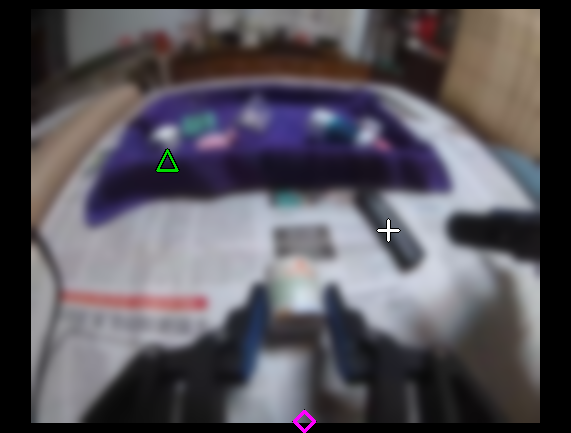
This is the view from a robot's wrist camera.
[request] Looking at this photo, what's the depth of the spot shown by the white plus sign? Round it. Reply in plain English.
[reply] From the viewpoint of this photo, the spot shown by the white plus sign is 16 cm away.
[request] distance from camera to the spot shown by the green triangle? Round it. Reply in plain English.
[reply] The spot shown by the green triangle sits 17 cm from the camera.
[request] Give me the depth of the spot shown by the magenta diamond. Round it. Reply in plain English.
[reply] Judging by eye, the spot shown by the magenta diamond is 8 cm from the camera.
